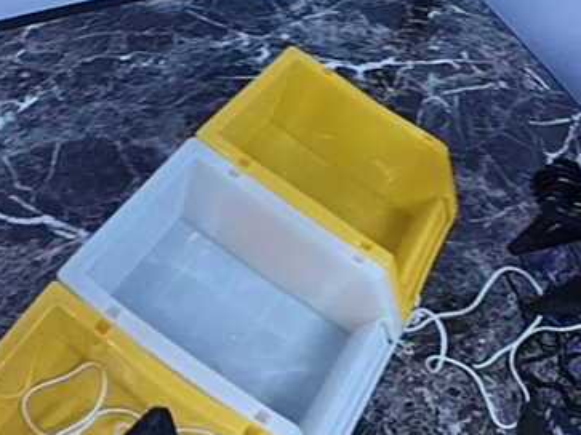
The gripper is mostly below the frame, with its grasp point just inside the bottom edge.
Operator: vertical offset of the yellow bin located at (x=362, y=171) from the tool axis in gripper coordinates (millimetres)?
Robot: down: 113 mm
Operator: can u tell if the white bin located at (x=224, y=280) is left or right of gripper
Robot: left
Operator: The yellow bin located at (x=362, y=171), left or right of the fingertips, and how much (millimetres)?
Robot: right: 16 mm
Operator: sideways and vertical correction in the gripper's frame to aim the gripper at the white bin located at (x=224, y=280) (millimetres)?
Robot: left: 80 mm; down: 143 mm
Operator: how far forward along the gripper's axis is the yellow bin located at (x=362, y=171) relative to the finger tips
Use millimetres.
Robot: approx. 332 mm
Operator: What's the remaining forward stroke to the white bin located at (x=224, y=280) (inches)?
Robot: approx. 8.9 in
